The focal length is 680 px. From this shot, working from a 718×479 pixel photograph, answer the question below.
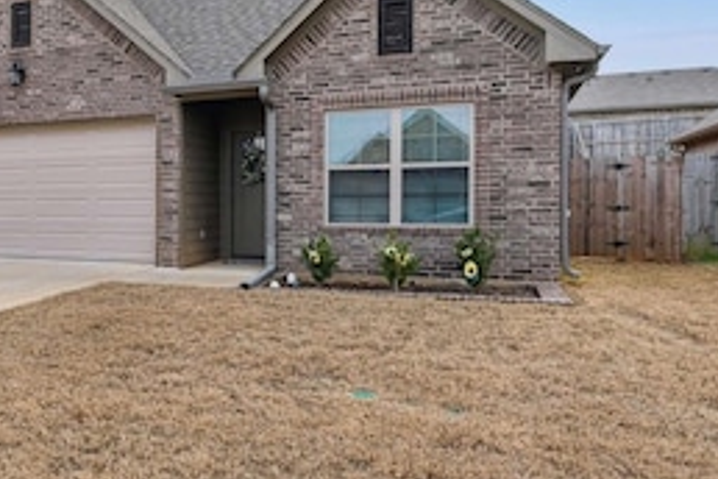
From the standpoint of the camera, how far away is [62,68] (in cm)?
1118

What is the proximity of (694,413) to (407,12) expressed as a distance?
22.4 feet

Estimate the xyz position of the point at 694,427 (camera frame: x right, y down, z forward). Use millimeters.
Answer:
(1889, 1082, 4627)

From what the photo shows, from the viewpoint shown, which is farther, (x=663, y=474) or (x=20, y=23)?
(x=20, y=23)

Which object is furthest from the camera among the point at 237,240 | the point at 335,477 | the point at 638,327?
the point at 237,240

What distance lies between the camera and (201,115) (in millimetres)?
11596

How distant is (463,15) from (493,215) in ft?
9.34

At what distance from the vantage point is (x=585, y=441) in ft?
14.0

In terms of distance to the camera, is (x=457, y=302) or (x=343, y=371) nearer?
(x=343, y=371)

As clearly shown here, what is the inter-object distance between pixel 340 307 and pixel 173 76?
522 cm

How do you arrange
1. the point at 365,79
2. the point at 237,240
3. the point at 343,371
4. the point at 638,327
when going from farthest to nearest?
1. the point at 237,240
2. the point at 365,79
3. the point at 638,327
4. the point at 343,371

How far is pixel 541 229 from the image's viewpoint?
9.97 meters

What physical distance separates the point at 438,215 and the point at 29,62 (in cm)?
775

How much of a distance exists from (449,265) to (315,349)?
4.31 meters

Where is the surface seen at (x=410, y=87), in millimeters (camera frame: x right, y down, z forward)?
(639, -2224, 10005)

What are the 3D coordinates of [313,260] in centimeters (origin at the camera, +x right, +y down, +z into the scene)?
(-74, 27, 975)

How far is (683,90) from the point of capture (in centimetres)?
3558

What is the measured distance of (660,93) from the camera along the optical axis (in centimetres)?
3585

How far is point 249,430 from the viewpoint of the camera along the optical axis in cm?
410

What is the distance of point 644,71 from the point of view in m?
39.3

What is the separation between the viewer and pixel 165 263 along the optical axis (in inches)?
433

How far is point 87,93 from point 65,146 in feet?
3.77

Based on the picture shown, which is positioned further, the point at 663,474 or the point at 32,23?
the point at 32,23
